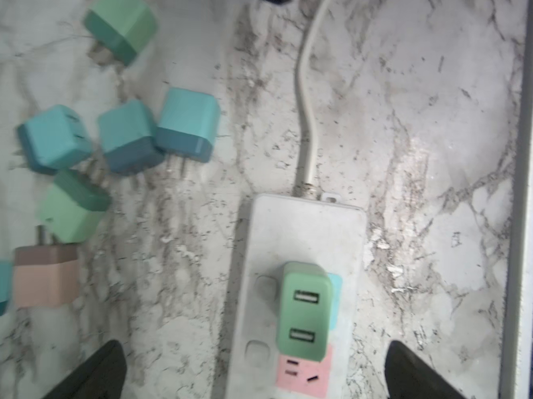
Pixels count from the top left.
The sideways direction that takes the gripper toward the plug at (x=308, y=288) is right.
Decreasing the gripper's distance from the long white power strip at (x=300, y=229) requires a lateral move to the right.
